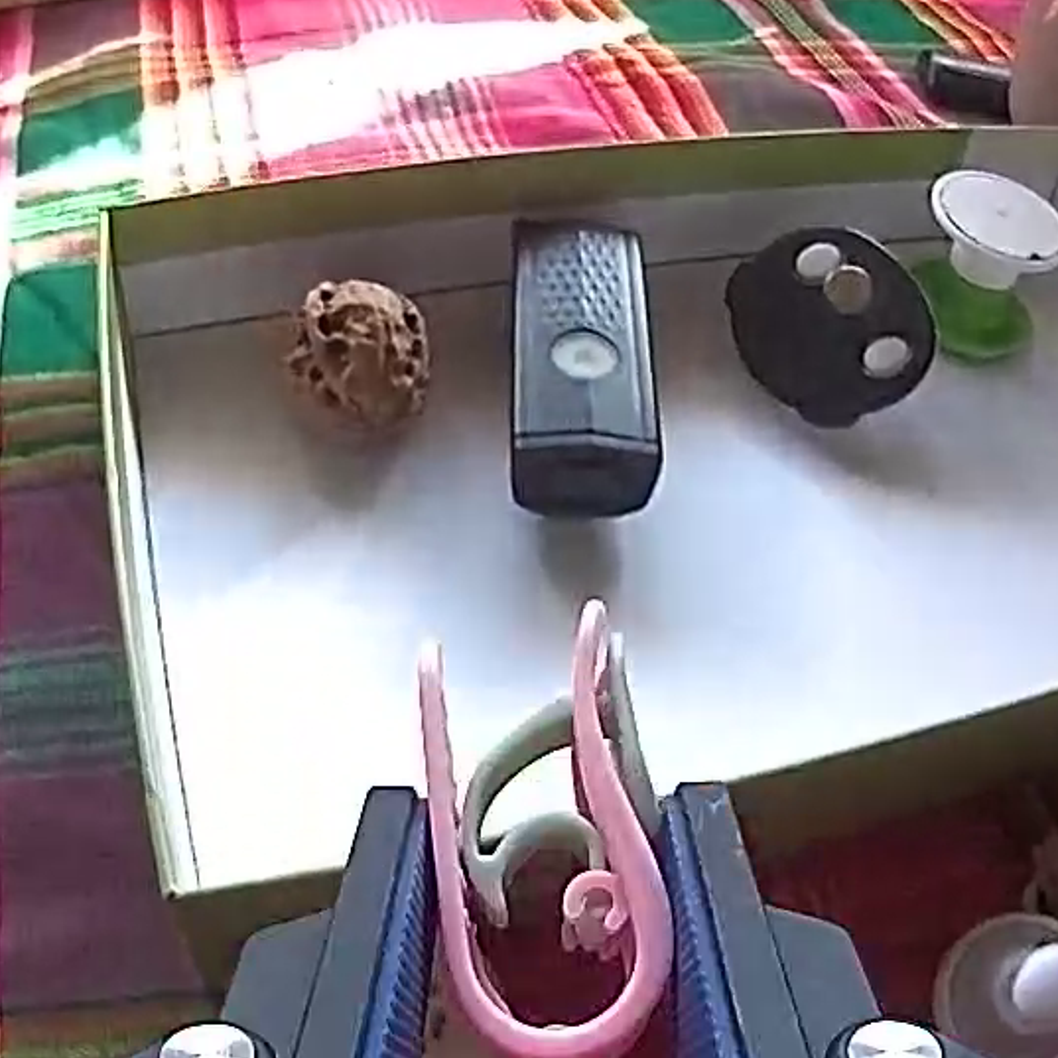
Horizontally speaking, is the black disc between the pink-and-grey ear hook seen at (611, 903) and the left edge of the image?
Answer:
No.
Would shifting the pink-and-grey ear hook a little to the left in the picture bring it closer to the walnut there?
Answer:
Yes.
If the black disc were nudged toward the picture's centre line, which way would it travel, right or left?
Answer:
Left.
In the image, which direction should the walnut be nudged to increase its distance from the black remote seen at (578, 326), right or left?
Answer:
Left.
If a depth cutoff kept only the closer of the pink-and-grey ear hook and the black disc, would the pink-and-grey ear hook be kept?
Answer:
Yes.
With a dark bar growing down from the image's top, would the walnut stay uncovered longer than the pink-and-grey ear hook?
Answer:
No.
